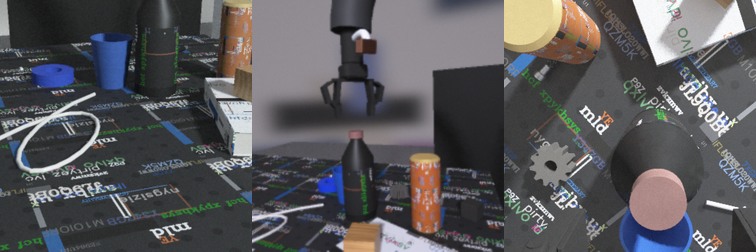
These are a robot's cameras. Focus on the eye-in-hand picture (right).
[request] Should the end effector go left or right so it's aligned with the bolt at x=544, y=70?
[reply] left
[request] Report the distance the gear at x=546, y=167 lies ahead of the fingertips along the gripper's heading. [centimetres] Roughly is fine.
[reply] ~19 centimetres
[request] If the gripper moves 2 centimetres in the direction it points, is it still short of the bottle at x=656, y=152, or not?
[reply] yes
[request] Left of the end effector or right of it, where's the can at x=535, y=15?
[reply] left
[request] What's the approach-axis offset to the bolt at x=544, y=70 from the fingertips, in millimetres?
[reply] ~195 millimetres
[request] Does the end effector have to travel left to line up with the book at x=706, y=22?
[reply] no
